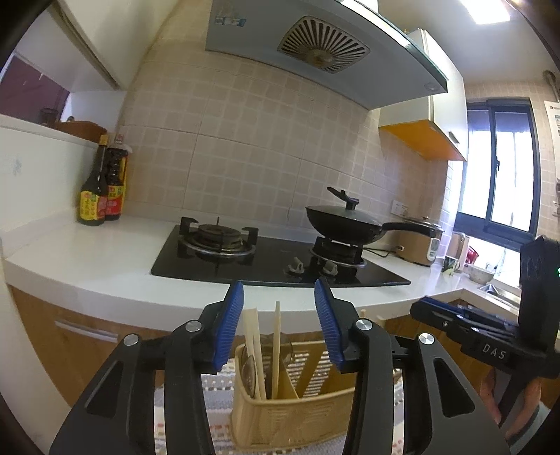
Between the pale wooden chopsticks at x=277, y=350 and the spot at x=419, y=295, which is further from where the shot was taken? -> spot at x=419, y=295
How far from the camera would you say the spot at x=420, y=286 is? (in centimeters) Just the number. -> 59.5
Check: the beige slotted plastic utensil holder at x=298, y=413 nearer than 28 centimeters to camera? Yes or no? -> Yes.
